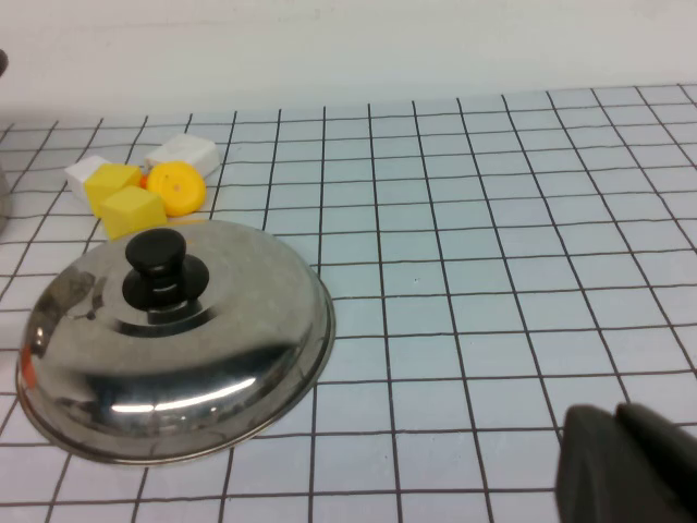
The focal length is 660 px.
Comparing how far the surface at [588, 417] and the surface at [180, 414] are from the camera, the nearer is the surface at [588, 417].
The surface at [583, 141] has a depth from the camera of 25.8 inches.
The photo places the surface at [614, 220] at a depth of 22.0 inches.
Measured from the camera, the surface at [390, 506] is 14.4 inches away.
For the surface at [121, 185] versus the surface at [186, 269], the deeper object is the surface at [121, 185].
